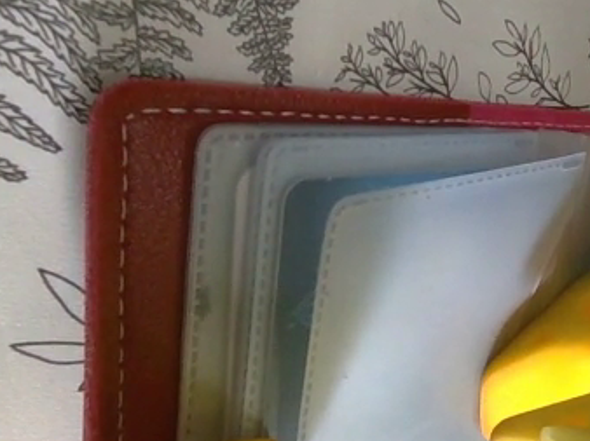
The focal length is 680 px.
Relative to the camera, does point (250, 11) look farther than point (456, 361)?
No

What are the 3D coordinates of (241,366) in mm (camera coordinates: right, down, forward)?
(-7, 20, 95)

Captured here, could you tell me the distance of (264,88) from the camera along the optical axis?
9.0cm

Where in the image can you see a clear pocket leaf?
[423, 321]

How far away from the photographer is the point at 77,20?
7.7 cm

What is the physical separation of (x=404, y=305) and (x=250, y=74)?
43 millimetres

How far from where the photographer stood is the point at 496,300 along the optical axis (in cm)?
12.0

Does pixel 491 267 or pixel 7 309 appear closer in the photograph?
pixel 7 309

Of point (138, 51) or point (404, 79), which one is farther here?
point (404, 79)

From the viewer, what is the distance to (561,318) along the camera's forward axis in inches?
4.85

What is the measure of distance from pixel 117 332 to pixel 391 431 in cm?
5.1

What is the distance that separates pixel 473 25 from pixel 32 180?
6.8 cm

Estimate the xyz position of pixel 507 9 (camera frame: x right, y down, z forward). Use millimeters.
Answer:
(35, -35, 108)

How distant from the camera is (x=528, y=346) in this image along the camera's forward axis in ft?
0.395

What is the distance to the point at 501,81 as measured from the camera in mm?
112

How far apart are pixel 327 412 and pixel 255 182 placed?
0.039 metres

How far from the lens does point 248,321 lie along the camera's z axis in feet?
0.308

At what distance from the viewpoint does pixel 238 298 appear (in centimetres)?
9.2
